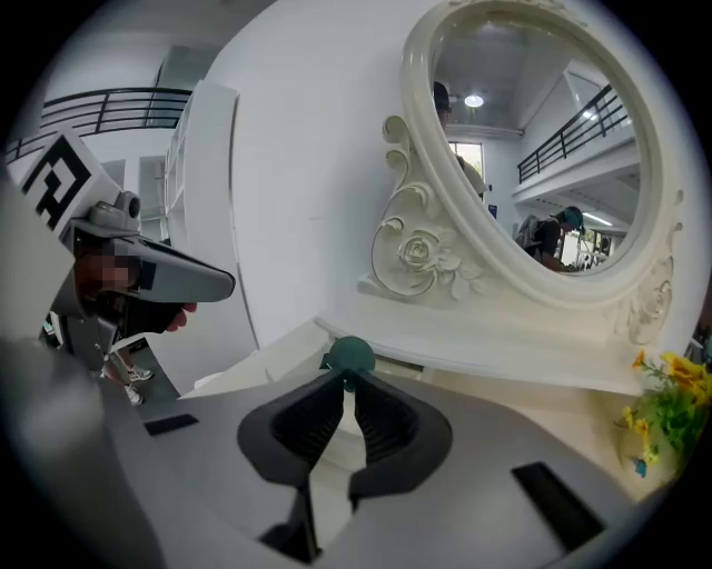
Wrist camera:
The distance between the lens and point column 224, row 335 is 82 centimetres.
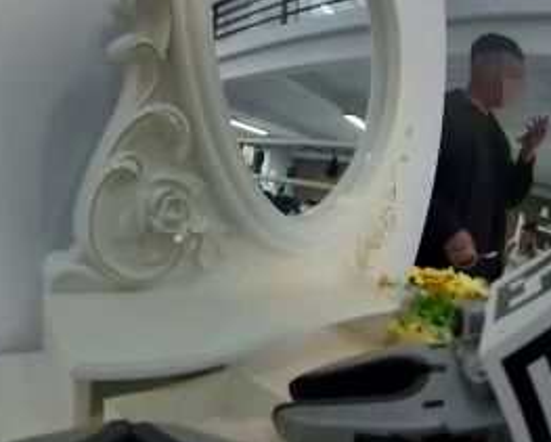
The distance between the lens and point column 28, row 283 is 28 centimetres.
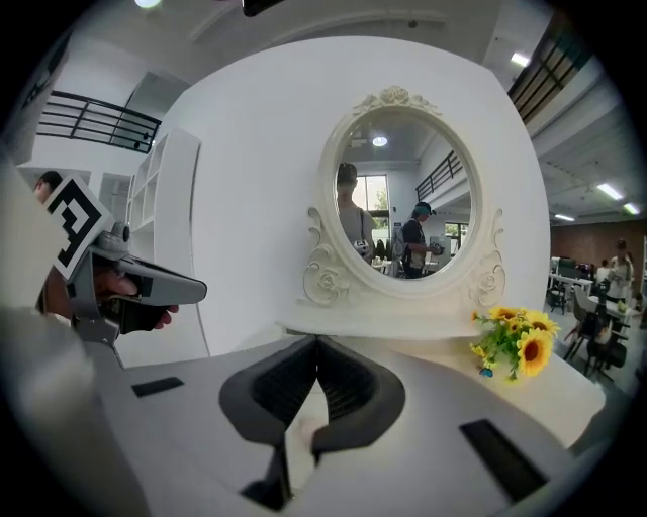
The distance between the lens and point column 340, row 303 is 46 centimetres.
